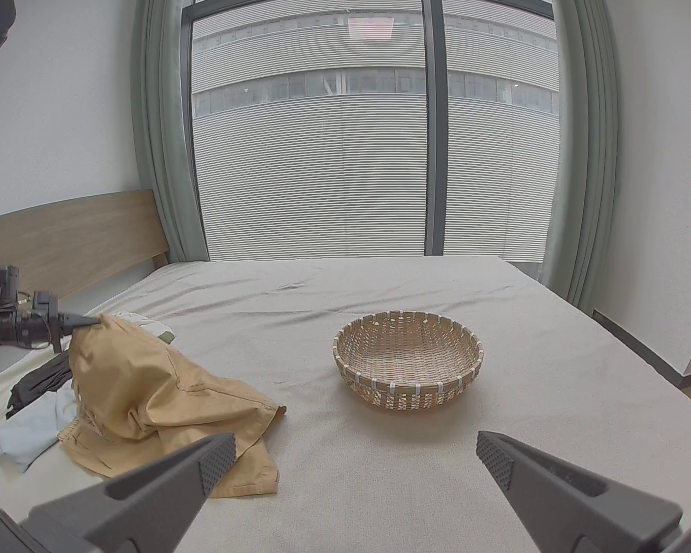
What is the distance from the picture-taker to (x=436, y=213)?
1340 millimetres

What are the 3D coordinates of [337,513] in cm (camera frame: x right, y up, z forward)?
(-1.2, -27.9, 24.0)

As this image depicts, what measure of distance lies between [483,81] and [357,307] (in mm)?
1351

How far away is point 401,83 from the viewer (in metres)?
1.26

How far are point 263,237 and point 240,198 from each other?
26.8cm

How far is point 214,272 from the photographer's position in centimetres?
124.3

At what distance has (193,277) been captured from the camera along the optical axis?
118.4cm

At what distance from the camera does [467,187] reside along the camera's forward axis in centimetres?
129.5

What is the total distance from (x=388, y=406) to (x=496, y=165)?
54.67 inches

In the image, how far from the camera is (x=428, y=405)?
0.37m

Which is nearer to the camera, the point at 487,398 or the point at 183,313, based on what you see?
the point at 487,398

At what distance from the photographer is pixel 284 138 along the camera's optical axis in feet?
4.54

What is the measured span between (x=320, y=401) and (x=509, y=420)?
32.3cm

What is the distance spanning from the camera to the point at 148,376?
0.35 meters

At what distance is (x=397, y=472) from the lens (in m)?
0.29

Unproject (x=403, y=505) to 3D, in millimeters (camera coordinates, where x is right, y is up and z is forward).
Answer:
(68, -271, 241)

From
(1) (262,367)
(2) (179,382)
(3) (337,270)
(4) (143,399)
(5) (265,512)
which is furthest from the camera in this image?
(3) (337,270)

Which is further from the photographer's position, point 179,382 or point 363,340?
point 363,340

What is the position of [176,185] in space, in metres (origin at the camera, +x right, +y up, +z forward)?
(-0.947, 0.525, 1.319)

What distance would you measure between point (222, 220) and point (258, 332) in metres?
1.11

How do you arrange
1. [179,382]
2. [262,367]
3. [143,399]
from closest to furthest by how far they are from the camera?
[143,399], [179,382], [262,367]

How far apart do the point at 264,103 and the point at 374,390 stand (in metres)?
1.58

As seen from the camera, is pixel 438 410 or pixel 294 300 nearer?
pixel 438 410
